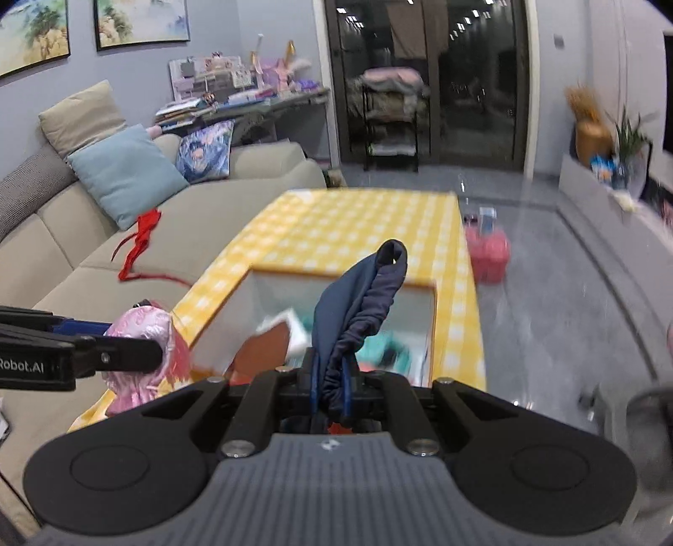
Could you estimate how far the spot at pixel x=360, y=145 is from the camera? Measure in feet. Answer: ~8.5 ft
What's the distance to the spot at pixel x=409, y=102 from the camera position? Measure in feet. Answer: ~6.6 ft
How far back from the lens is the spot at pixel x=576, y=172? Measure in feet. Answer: ~5.4 ft
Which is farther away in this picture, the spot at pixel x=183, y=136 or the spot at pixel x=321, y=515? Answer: the spot at pixel x=183, y=136
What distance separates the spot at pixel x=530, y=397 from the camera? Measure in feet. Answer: ~2.5 ft
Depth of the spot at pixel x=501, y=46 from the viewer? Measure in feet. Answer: ~5.7 ft
